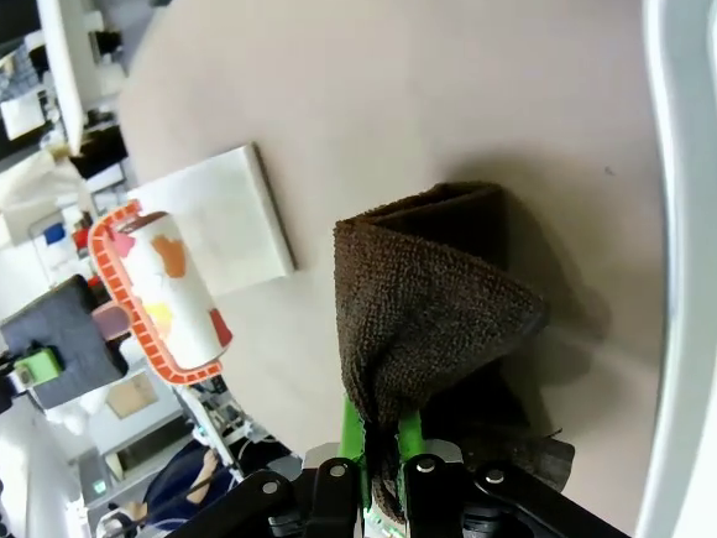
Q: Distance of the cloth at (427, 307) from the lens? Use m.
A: Approximately 0.120 m
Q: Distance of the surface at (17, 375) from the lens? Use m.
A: Approximately 0.266 m
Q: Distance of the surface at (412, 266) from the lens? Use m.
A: Approximately 0.119 m
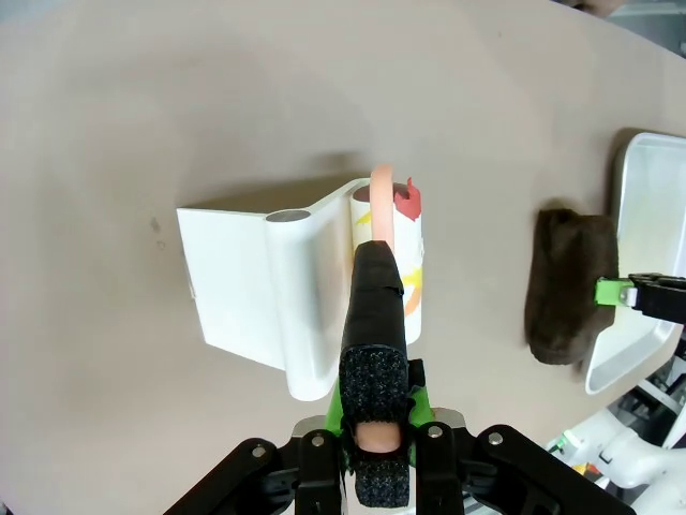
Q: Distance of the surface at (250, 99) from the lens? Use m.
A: Approximately 0.232 m
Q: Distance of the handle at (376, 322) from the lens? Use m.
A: Approximately 0.124 m
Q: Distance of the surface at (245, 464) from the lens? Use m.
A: Approximately 0.098 m
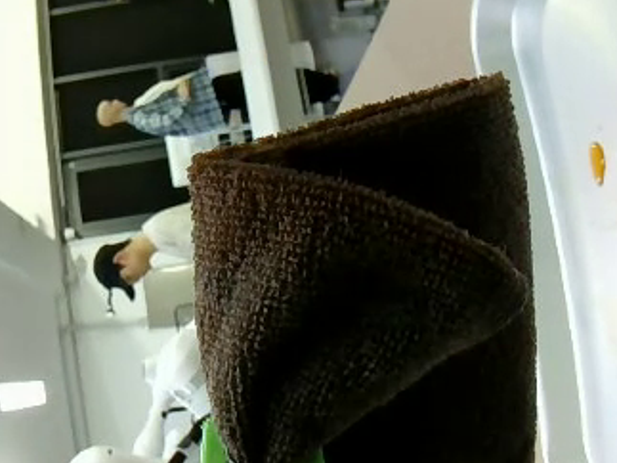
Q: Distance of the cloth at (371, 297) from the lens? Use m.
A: Approximately 0.122 m
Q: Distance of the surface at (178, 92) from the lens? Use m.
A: Approximately 4.542 m
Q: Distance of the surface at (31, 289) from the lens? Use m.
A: Approximately 4.909 m
